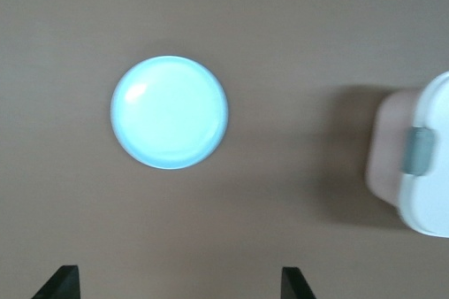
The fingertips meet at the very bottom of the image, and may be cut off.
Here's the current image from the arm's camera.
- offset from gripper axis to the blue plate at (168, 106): left by 46 mm, up by 110 mm
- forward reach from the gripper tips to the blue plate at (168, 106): 423 mm
